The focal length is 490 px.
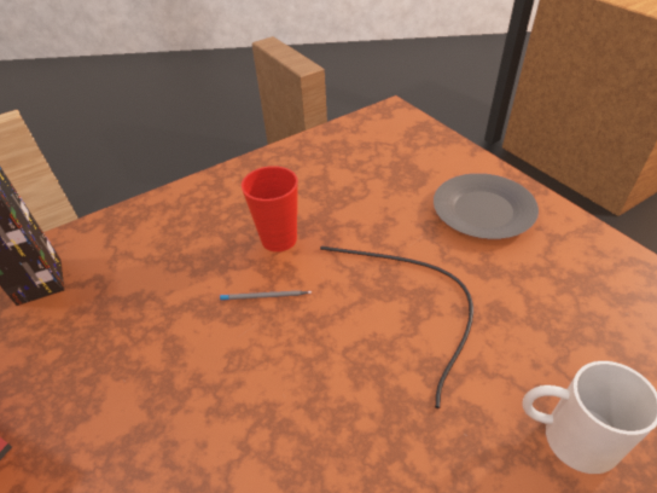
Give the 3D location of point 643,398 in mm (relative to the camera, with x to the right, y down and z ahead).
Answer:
(315, 152, 470)

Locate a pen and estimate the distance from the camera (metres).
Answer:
(262,295), 0.687 metres

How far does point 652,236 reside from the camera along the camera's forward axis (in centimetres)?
180.9

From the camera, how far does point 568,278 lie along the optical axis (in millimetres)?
691

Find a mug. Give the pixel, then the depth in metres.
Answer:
(605,401), 0.518 metres

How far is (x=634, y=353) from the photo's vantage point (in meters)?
0.596

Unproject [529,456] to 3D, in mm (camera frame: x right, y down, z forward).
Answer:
(220, 228, 509)

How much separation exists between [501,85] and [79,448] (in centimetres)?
207.5

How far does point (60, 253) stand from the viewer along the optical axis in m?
0.780

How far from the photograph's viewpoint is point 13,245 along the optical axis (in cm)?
64.6

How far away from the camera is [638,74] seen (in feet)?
5.376

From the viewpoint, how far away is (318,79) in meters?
1.776

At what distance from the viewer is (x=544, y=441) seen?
520mm
